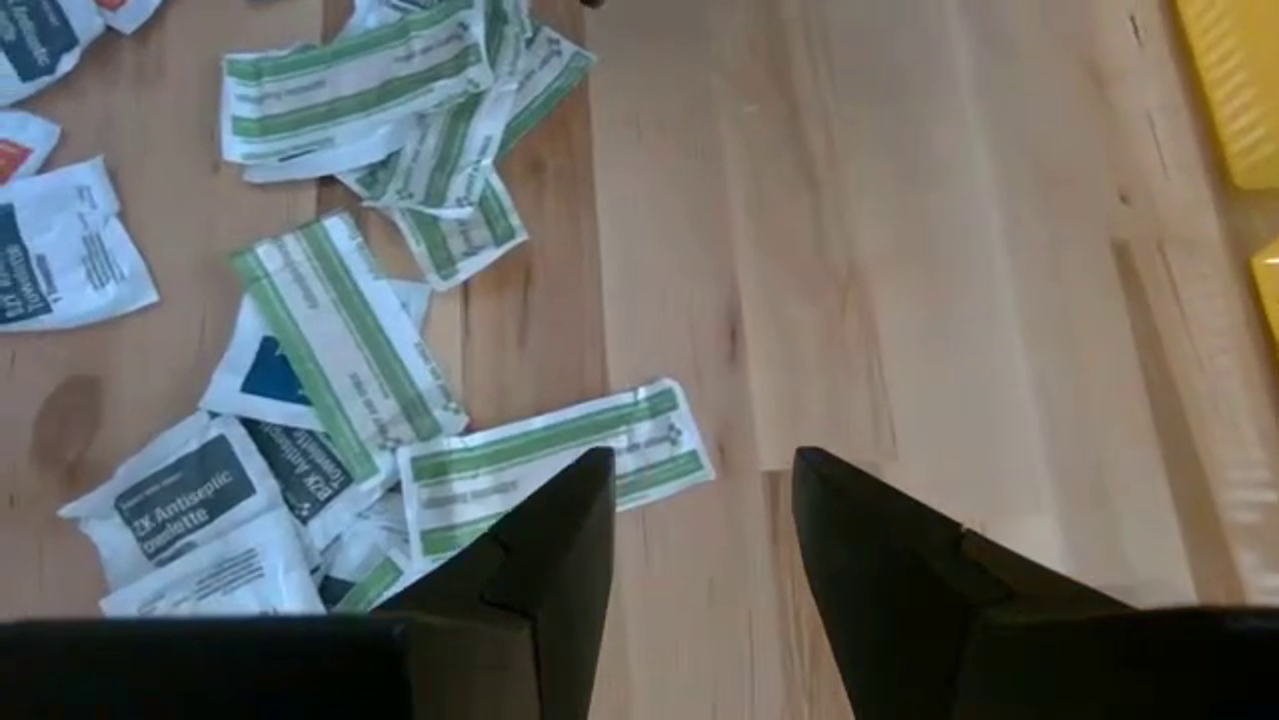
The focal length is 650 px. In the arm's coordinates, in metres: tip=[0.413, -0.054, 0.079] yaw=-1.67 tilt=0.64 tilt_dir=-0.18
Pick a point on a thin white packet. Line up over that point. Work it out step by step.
Thin white packet: at (192, 487)
Where the gripper would land: (670, 503)
Error right in the picture ≈ -0.133 m
Error up in the picture ≈ 0.002 m
Picture right, in the arm's axes = (cos(yaw), sin(yaw)) = (cos(-1.67), sin(-1.67)) = (-0.099, -0.995)
Picture up, in the arm's axes = (-sin(yaw), cos(yaw)) = (0.995, -0.099)
Move = error right · picture right + error up · picture up = -0.133 · (-0.099, -0.995) + 0.002 · (0.995, -0.099) = (0.015, 0.132) m
New position = tip + move = (0.413, -0.054) + (0.015, 0.132) = (0.428, 0.078) m
Distance to move = √(0.015² + 0.132²) = 0.133 m
Lined up before the move (within 0.02 m)? 0.133 ≥ 0.02, so no
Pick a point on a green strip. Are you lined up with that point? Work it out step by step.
Green strip: at (436, 469)
Where the gripper would land: (670, 503)
Error right in the picture ≈ -0.067 m
Error up in the picture ≈ 0.008 m
Picture right, in the arm's axes = (cos(yaw), sin(yaw)) = (cos(-1.67), sin(-1.67)) = (-0.099, -0.995)
Picture up, in the arm's axes = (-sin(yaw), cos(yaw)) = (0.995, -0.099)
Move = error right · picture right + error up · picture up = -0.067 · (-0.099, -0.995) + 0.008 · (0.995, -0.099) = (0.015, 0.066) m
New position = tip + move = (0.413, -0.054) + (0.015, 0.066) = (0.428, 0.012) m
Distance to move = √(0.015² + 0.066²) = 0.068 m
Lined up (within 0.02 m)? 0.068 ≥ 0.02, so no
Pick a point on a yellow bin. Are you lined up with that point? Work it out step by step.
Yellow bin: at (1232, 83)
Where the gripper would land: (670, 503)
Error right in the picture ≈ 0.198 m
Error up in the picture ≈ 0.145 m
Picture right, in the arm's axes = (cos(yaw), sin(yaw)) = (cos(-1.67), sin(-1.67)) = (-0.099, -0.995)
Picture up, in the arm's axes = (-sin(yaw), cos(yaw)) = (0.995, -0.099)
Move = error right · picture right + error up · picture up = 0.198 · (-0.099, -0.995) + 0.145 · (0.995, -0.099) = (0.125, -0.211) m
New position = tip + move = (0.413, -0.054) + (0.125, -0.211) = (0.538, -0.265) m
Distance to move = √(0.125² + (-0.211)²) = 0.245 m
Lined up (within 0.02 m)? 0.245 ≥ 0.02, so no
